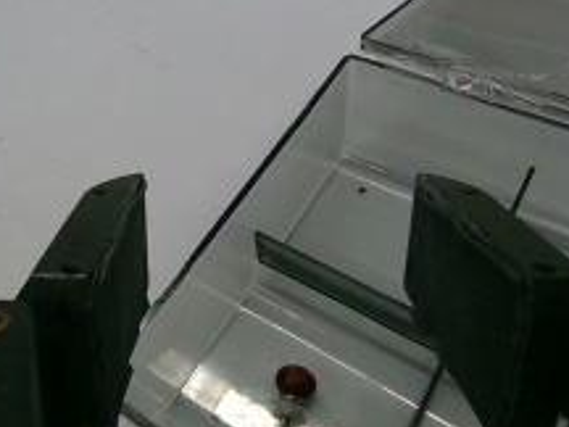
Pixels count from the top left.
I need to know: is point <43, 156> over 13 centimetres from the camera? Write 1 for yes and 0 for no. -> 1
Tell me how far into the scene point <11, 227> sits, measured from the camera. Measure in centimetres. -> 20 centimetres
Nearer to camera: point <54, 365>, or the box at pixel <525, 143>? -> point <54, 365>
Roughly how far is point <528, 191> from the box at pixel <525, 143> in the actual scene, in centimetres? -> 2 centimetres
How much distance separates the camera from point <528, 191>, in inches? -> 7 inches
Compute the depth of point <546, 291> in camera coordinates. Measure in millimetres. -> 74 millimetres
